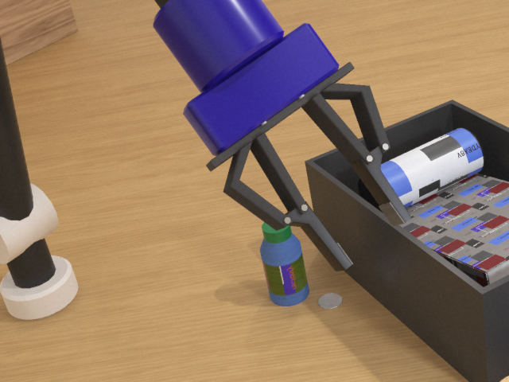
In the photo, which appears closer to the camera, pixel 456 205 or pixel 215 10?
pixel 215 10

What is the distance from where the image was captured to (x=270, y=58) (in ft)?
2.024

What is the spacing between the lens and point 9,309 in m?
1.024

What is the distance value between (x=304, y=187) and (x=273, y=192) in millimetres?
41

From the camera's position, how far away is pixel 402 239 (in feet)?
2.715

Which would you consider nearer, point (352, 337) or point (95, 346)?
point (352, 337)

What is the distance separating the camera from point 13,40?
68.90 inches

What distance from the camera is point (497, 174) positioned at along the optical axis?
0.997 m

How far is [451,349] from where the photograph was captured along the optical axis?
0.823 meters

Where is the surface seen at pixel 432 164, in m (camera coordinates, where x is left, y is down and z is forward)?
(-0.187, -0.028, 0.934)

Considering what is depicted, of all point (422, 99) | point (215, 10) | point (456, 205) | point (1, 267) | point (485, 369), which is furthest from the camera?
point (422, 99)

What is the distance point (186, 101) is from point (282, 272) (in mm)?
591

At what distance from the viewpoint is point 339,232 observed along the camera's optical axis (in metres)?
0.962

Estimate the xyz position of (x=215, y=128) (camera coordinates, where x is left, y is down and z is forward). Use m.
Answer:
(0.027, -0.042, 0.601)

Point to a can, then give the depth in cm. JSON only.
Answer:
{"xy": [431, 167], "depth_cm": 93.3}

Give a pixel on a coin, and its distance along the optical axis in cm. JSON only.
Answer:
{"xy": [330, 301], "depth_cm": 94.7}

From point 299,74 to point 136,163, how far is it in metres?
0.713

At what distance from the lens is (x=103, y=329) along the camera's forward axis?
0.979m

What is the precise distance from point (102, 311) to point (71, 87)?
2.263 ft
